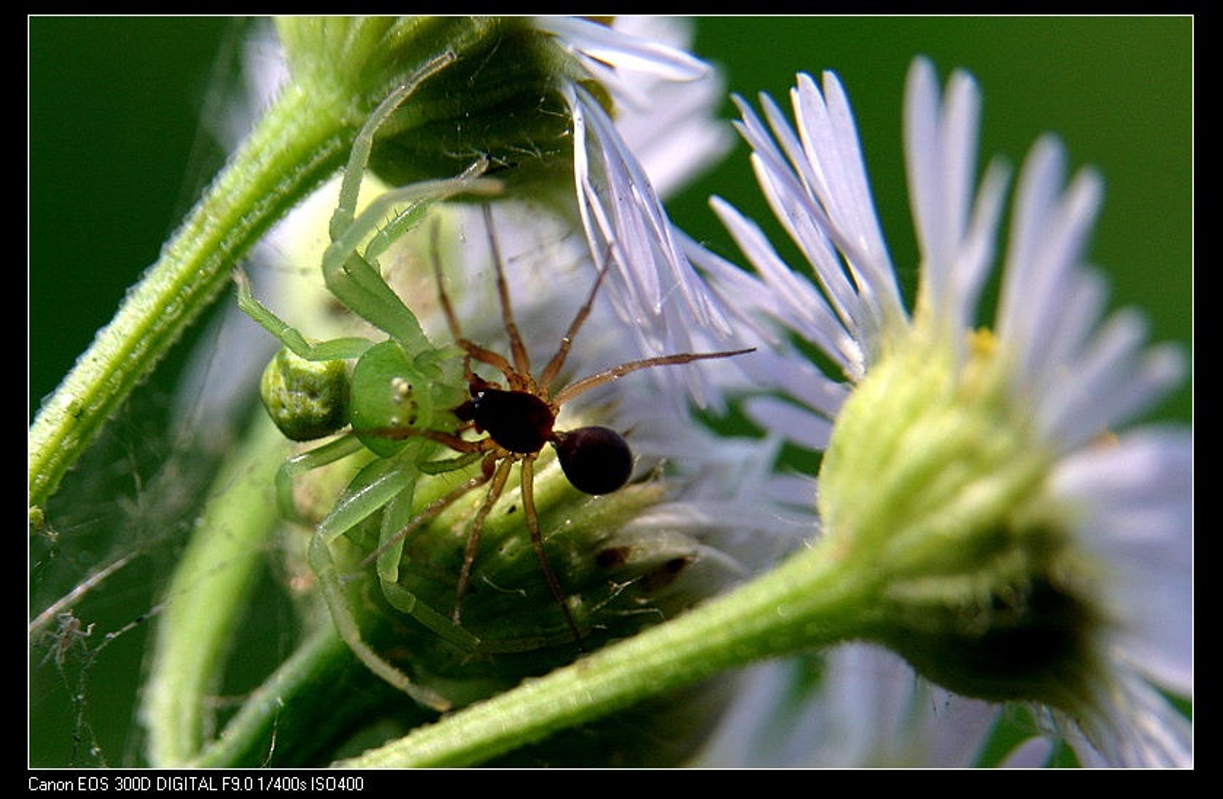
how wide would u say the small spider on web located at [424, 423] is
Use a full sentence.

Edge to edge, the small spider on web located at [424, 423] spans 1.1 centimeters.

Looking at this picture, how long is the white daisy flower located at [981, 422]? Use a full sentence.

Lengthwise, the white daisy flower located at [981, 422] comes in at around 1.4 centimeters.

